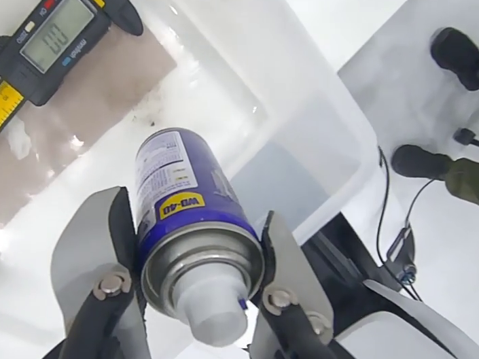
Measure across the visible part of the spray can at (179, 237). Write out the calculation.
Actual size ≈ 4.0 cm
Opposite edges: (138, 239), (255, 235)
Size in the image = √((255 - 138)² + (239 - 235)²) = 117 px
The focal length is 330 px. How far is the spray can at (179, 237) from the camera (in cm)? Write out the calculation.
Distance from the camera = focal length · actual size / size in the image = 330 · 4.0 / 117 = 11.3 cm
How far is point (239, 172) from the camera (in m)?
0.239
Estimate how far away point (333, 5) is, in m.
0.199
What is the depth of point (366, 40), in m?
0.213
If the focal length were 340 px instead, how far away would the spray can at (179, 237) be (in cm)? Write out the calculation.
Distance from the camera = focal length · actual size / size in the image = 340 · 4.0 / 117 = 11.6 cm
